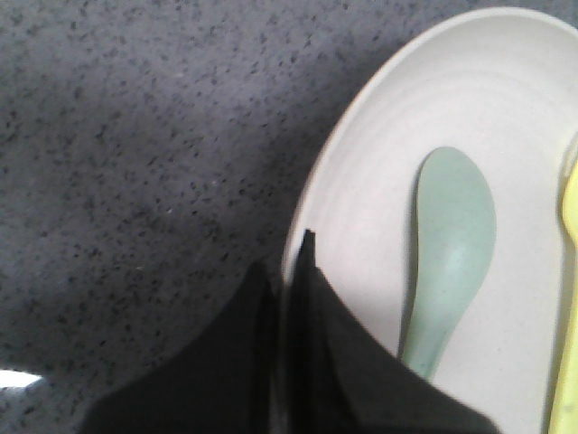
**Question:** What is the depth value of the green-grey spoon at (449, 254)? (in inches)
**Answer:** approx. 7.3 inches

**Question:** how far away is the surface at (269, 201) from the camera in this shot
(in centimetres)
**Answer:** approx. 18.3 centimetres

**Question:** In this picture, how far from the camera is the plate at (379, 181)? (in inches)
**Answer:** approx. 6.9 inches

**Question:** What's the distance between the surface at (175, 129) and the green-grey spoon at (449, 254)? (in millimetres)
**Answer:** approx. 123 millimetres

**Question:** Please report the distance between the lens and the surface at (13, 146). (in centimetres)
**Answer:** approx. 15.3 centimetres

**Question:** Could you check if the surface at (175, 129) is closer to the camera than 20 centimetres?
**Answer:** yes

